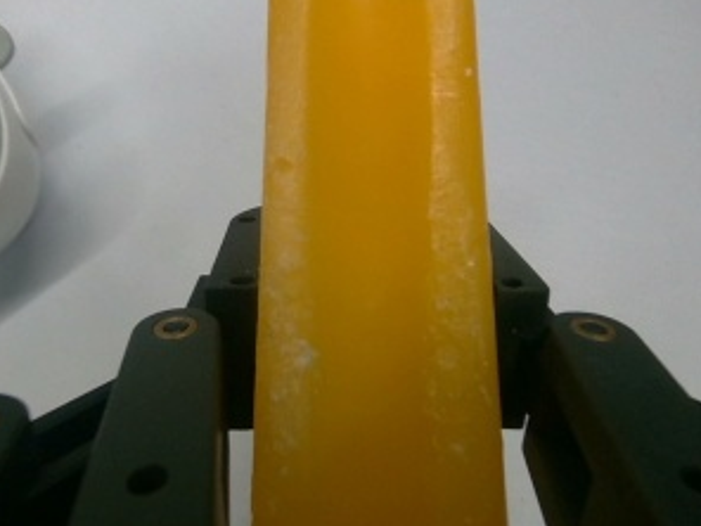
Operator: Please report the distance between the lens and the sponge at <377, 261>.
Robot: approx. 7.4 cm
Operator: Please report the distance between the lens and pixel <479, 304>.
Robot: approx. 7.4 cm
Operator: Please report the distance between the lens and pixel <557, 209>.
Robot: approx. 23.6 cm
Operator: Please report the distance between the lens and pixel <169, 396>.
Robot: approx. 6.2 cm
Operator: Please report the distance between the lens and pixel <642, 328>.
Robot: approx. 22.4 cm
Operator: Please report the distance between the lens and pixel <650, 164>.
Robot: approx. 24.7 cm
